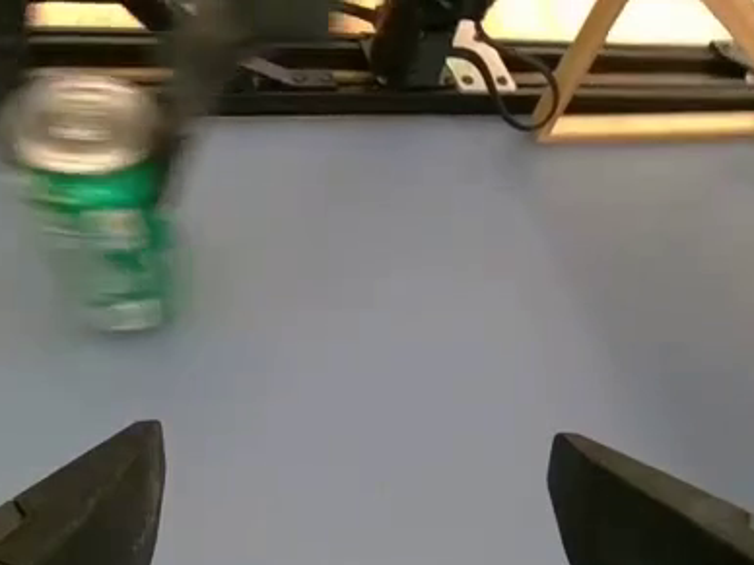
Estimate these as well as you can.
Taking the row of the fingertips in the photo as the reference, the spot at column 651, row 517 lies below it.
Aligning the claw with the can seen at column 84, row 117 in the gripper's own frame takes 10.3 cm left and 5.6 cm up.
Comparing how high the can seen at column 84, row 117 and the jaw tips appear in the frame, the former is higher.
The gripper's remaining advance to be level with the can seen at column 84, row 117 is 18.7 cm.
